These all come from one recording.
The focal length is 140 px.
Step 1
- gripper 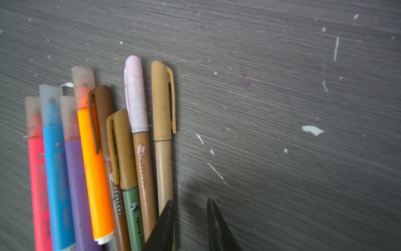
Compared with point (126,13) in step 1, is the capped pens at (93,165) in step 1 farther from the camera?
No

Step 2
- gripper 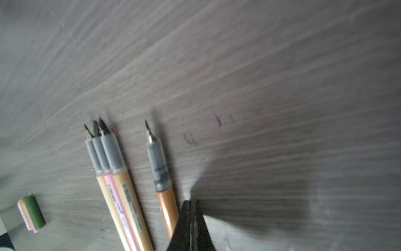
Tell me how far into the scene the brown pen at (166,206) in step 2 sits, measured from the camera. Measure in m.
0.097

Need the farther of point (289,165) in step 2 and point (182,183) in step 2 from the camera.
point (182,183) in step 2

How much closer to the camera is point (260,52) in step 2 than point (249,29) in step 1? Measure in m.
0.047

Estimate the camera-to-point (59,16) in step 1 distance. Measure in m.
0.143

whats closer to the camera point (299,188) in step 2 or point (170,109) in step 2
point (299,188) in step 2

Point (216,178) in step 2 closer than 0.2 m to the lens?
Yes

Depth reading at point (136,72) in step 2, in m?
0.096

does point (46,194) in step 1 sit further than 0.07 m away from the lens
Yes

